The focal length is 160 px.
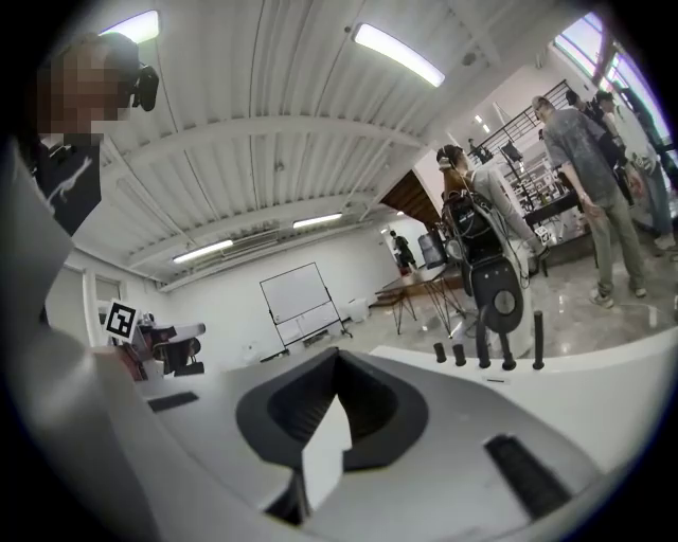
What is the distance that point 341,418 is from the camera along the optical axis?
1.737 ft

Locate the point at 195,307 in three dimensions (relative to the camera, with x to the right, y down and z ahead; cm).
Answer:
(-338.2, 89.2, 298.3)

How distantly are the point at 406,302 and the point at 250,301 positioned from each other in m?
3.794

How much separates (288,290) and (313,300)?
1.732ft

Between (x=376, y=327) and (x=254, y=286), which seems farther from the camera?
(x=254, y=286)

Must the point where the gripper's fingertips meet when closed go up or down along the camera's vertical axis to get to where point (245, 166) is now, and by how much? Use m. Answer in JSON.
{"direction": "up", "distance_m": 1.403}

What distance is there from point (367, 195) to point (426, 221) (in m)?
2.170

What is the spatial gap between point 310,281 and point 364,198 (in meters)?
2.394

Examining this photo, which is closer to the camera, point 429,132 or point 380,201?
point 429,132

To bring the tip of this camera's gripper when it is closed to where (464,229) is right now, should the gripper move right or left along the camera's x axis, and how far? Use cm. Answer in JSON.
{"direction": "right", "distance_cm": 78.7}

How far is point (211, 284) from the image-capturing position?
3.256m

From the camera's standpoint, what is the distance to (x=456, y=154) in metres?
0.783

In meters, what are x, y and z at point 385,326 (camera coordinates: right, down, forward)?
(0.891, 1.083, 2.887)

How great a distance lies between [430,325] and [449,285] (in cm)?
142.3

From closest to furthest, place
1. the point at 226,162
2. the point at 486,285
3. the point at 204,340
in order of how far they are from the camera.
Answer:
the point at 486,285, the point at 226,162, the point at 204,340

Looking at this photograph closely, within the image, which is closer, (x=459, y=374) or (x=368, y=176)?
(x=459, y=374)

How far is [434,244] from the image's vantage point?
156.04 inches

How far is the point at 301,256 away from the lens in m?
4.263

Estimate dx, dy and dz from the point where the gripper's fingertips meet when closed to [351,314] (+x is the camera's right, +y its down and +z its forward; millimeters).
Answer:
(345, 1137, 4006)

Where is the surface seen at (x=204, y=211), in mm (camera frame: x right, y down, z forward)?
(-2108, -931, 2008)

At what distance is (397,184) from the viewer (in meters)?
3.729

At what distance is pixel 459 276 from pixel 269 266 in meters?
4.327

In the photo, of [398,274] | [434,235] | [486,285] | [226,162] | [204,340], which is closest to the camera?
[486,285]

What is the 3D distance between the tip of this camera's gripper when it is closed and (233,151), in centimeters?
227.5

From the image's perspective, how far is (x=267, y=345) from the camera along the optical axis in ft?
11.291

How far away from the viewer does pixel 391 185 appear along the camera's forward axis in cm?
341.2

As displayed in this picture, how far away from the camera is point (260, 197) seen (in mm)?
2417
